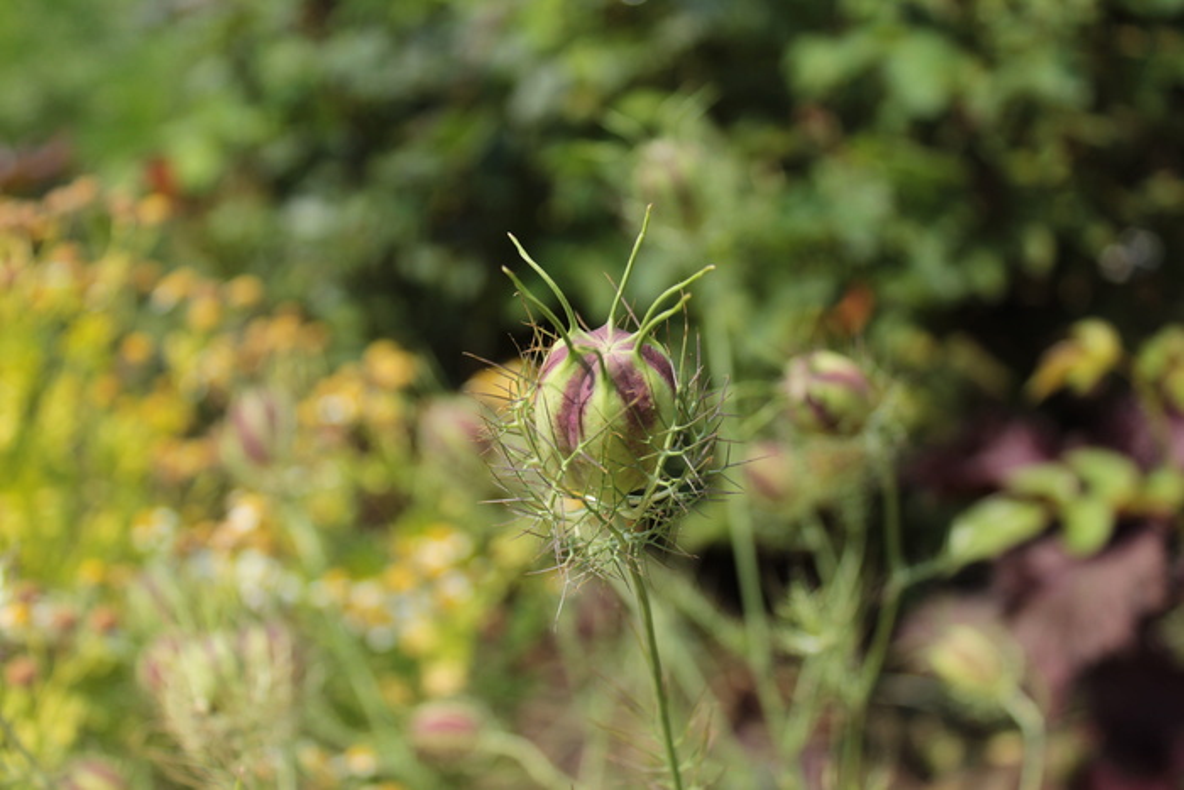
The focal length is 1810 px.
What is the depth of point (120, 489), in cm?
68.1
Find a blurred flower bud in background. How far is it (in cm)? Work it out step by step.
Location: (827, 393)
Edges: (787, 367), (866, 418)
Apparent size = √((866 − 787)² + (418 − 367)²) = 94 px
Actual size ≈ 1.9 cm
Depth = focal length × actual size / apparent size = 1810 × 1.9 / 94 = 36.6 cm
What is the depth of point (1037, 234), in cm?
68.6
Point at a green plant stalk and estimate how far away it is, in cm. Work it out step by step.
Location: (748, 567)
Edges: (711, 313), (775, 740)
Apparent size = √((775 − 711)² + (740 − 313)²) = 432 px
Actual size ≈ 10.2 cm
Depth = focal length × actual size / apparent size = 1810 × 10.2 / 432 = 42.7 cm
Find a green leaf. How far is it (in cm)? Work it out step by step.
Location: (993, 528)
Edges: (946, 547), (1042, 508)
Apparent size = √((1042 − 946)² + (547 − 508)²) = 104 px
Actual size ≈ 2.7 cm
Depth = focal length × actual size / apparent size = 1810 × 2.7 / 104 = 47.0 cm
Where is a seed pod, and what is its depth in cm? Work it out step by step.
Location: (604, 410)
Edges: (596, 493), (613, 327)
Apparent size = √((613 − 596)² + (493 − 327)²) = 167 px
Actual size ≈ 2.6 cm
Depth = focal length × actual size / apparent size = 1810 × 2.6 / 167 = 28.2 cm
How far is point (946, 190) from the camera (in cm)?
69.2
